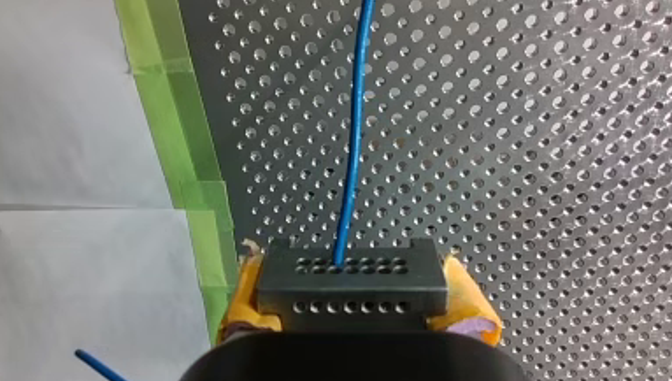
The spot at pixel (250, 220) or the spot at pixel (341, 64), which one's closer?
The spot at pixel (341, 64)
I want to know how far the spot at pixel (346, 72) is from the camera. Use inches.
16.1 inches
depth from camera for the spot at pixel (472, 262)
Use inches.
18.0 inches
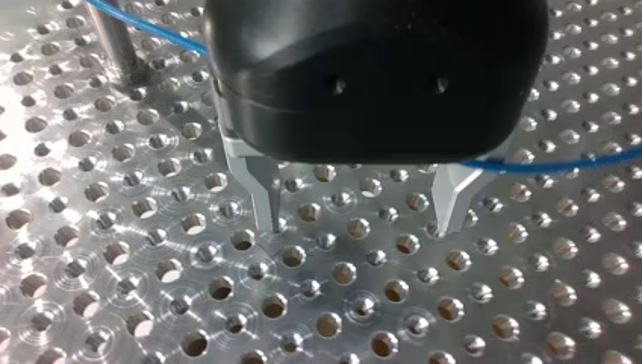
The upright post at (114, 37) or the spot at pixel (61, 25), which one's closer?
The upright post at (114, 37)
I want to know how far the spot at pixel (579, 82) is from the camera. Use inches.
9.2 inches
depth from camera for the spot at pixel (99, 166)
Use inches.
7.3 inches
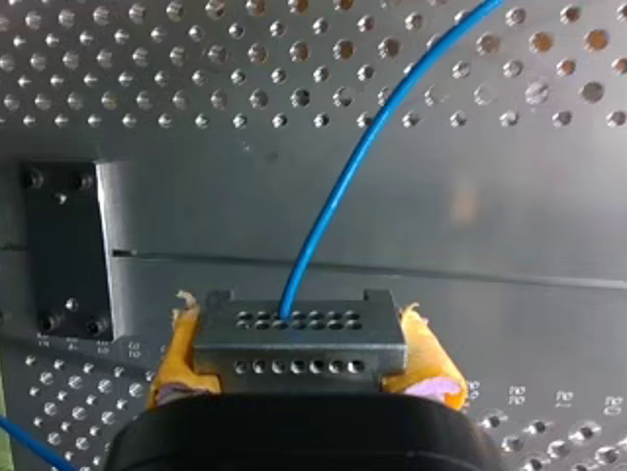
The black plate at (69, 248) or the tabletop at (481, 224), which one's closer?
The tabletop
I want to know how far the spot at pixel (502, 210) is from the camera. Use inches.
10.2 inches
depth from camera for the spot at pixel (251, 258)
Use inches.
11.6 inches
